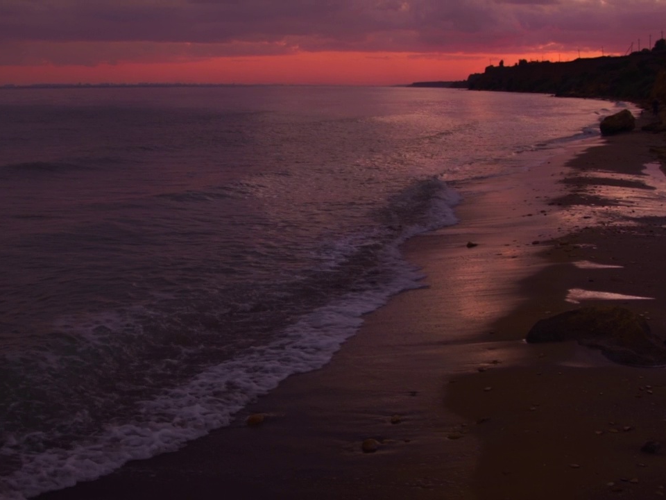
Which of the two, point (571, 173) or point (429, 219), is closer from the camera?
point (429, 219)

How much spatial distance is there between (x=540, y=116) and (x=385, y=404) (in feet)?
199

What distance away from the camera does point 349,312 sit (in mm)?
9037

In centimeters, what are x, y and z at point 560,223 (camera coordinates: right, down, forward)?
(449, -51, 1344)

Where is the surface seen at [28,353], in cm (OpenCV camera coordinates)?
(-338, 115, 744)

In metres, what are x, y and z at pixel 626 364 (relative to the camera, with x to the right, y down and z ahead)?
(2.67, 1.04, 6.23)

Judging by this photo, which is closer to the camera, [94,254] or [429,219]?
[94,254]

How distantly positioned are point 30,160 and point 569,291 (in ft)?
82.6

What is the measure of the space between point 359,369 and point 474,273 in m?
3.94

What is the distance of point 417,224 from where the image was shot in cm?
1513

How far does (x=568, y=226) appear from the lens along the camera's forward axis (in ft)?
43.0

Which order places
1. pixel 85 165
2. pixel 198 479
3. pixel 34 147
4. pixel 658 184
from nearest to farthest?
pixel 198 479
pixel 658 184
pixel 85 165
pixel 34 147

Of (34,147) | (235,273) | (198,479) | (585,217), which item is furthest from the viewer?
(34,147)

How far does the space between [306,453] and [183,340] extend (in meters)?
3.19

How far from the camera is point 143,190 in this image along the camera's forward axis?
2000cm

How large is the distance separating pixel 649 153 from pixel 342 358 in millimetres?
21864

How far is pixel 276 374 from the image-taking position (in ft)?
23.0

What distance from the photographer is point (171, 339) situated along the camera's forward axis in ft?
26.3

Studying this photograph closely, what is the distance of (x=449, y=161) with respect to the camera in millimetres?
29056

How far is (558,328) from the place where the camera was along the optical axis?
6.96 metres

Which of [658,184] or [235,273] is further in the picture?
[658,184]

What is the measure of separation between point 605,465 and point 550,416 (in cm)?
88

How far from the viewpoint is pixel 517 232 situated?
42.8 ft
